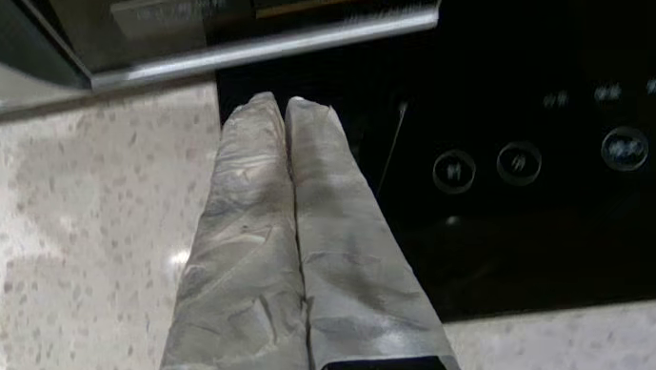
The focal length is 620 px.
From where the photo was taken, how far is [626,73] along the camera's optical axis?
21.0 centimetres

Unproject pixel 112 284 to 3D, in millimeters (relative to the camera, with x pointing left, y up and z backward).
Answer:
(70, -33, -196)

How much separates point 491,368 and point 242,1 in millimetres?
124

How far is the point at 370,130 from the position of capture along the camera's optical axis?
8.00 inches

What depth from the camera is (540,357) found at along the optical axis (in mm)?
190

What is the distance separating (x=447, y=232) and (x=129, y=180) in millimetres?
103

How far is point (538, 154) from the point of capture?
0.662 ft

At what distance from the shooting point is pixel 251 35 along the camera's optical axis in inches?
6.71

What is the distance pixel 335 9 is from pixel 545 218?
0.09 metres

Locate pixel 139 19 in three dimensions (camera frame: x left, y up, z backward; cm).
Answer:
(4.7, 4.2, -14.9)

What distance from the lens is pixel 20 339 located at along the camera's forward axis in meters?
0.19

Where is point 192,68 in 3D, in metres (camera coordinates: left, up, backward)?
(0.039, 0.034, -0.176)

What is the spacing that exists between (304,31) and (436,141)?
0.06m

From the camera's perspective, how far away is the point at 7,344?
190 mm

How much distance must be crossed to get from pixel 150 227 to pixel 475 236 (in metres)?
0.10

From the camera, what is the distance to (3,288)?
195mm

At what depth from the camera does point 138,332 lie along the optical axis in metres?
0.19
